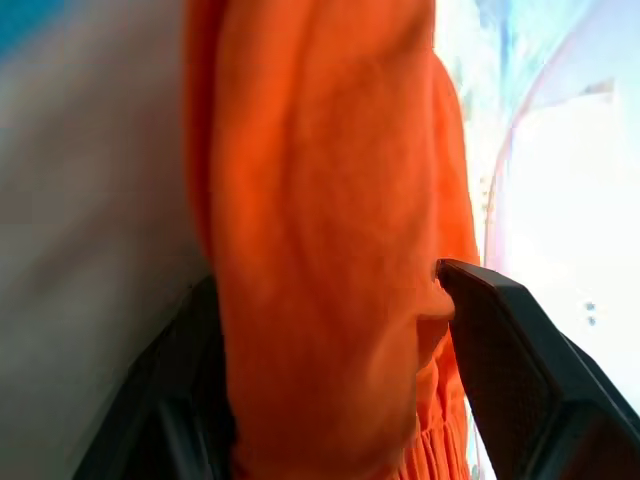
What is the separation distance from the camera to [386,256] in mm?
65

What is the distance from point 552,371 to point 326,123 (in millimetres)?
53

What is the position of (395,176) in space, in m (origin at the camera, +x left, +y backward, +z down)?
(-0.014, -0.067, -0.011)

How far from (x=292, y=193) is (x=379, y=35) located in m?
0.032

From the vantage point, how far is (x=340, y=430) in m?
0.060

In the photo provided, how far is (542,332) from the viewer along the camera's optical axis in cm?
6.7

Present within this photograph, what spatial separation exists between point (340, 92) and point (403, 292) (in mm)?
35

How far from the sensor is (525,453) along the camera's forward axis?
0.063m

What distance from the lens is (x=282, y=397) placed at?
0.061 m

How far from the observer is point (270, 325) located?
0.061 m

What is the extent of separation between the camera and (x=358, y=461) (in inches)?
2.40

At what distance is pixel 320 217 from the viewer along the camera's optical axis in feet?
0.204

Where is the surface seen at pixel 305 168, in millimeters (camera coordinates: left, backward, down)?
(2, -63, -11)

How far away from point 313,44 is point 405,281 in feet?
0.136

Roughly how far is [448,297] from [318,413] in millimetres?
43

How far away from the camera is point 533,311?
2.79 inches

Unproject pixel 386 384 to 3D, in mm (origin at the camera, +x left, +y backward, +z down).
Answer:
(-11, -62, 23)
